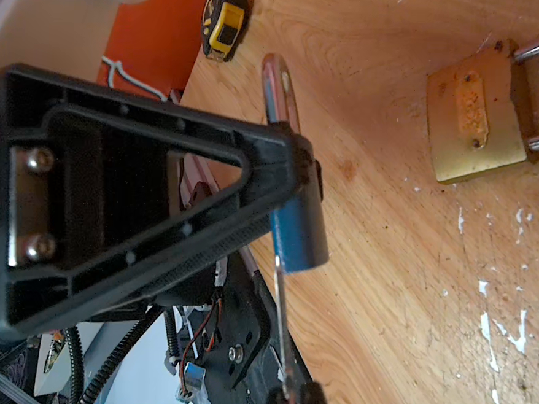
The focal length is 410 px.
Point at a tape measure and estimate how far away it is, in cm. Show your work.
Position in the image: (224, 20)
Edges: (202, 16), (246, 28)
Size in pixels = sqrt((246 - 202)^2 + (28 - 16)^2) = 46 px
Real size ≈ 4.9 cm
Depth = focal length * real size / size in pixels = 410 * 4.9 / 46 = 43.7 cm
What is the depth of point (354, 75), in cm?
29.4
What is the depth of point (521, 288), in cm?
18.1
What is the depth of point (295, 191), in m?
0.105
